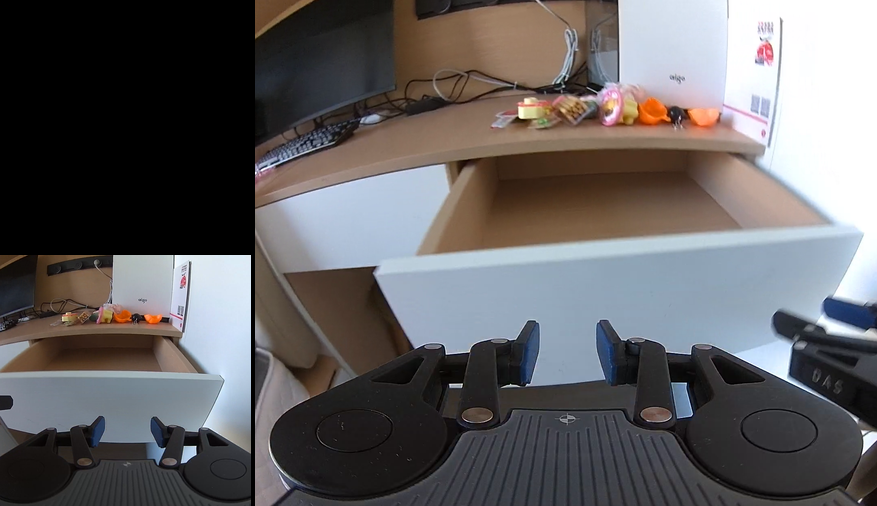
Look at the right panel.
Depth of the spot at pixel (x=443, y=89) from the viewer, in cm? Roughly is fine. 77 centimetres
Check the photo: how much farther is the spot at pixel (x=657, y=98) than the desk at (x=444, y=143), in cm? Roughly is fine. 8 centimetres
Are the camera and the spot at pixel (x=404, y=170) separated by more than 71 centimetres? No
